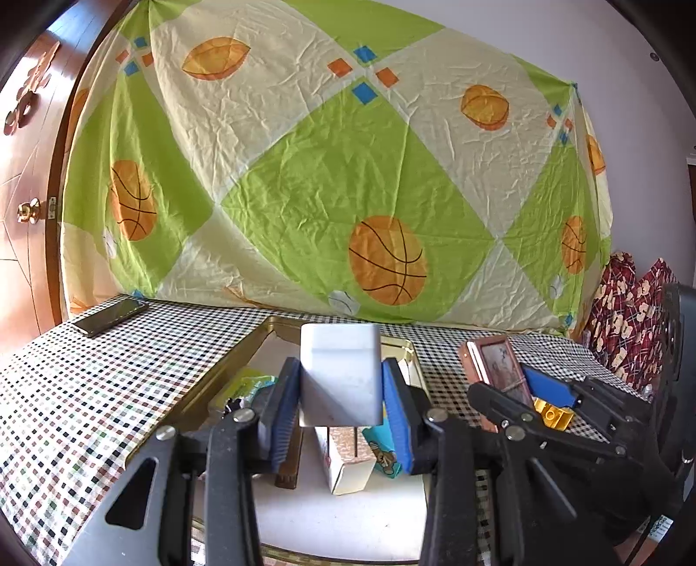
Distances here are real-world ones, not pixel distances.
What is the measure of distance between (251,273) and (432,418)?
45.1 centimetres

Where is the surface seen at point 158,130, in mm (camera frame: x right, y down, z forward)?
(-353, -324, 350)

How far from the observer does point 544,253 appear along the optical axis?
0.501 meters

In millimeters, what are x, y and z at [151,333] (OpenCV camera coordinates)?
(-297, 56, 338)

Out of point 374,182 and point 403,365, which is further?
point 374,182

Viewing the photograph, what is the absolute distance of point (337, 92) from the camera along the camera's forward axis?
36.9 cm

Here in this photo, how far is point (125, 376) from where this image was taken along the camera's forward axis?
0.747 ft

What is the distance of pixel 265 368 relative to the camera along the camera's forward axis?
0.973ft

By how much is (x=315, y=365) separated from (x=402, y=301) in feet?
1.317

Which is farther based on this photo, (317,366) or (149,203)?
(149,203)

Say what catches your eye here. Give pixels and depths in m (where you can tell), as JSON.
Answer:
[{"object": "plain white box", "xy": [341, 361], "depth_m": 0.114}, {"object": "teal pack", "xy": [385, 457], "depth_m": 0.178}, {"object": "green packet", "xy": [245, 382], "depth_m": 0.231}, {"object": "dark phone", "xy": [110, 315]}, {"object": "gold-rimmed tray", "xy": [243, 352], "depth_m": 0.278}, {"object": "wooden door", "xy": [26, 196]}]

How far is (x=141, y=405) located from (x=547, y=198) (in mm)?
828

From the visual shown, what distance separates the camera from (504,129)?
0.415 m

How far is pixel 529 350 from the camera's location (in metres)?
0.460

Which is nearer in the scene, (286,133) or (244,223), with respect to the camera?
(286,133)

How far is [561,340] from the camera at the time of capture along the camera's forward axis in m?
0.505

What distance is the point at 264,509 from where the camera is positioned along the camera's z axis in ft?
0.431

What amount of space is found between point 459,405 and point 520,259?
0.401 meters
